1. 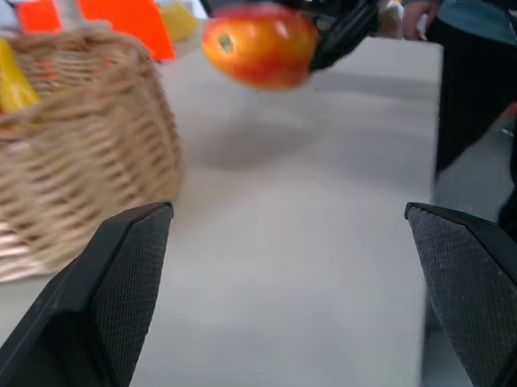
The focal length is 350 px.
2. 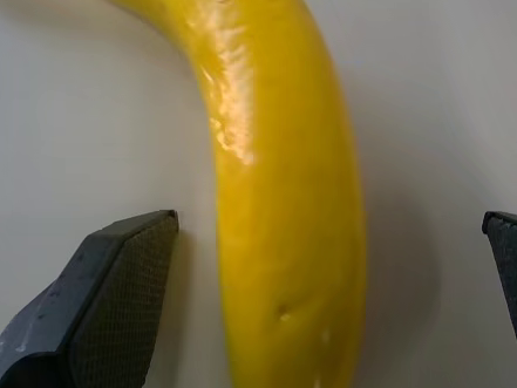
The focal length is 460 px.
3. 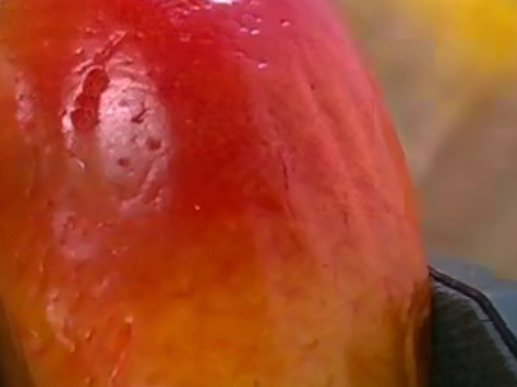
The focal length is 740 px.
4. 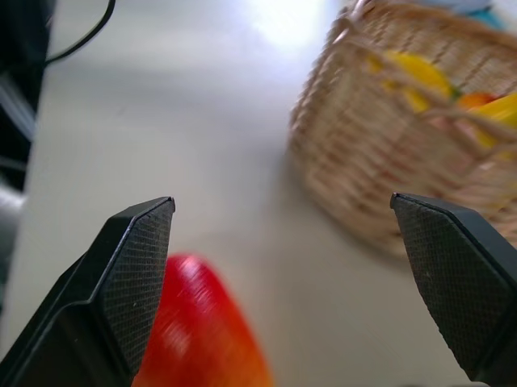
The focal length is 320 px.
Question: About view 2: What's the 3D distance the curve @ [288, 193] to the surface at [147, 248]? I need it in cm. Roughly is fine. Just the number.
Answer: 3

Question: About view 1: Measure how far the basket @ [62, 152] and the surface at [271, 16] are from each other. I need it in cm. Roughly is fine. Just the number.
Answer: 15

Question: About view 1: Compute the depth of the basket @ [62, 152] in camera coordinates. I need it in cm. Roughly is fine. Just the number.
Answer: 18

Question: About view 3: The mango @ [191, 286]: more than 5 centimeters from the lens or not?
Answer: yes

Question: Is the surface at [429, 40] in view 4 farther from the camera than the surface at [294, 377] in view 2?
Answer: yes

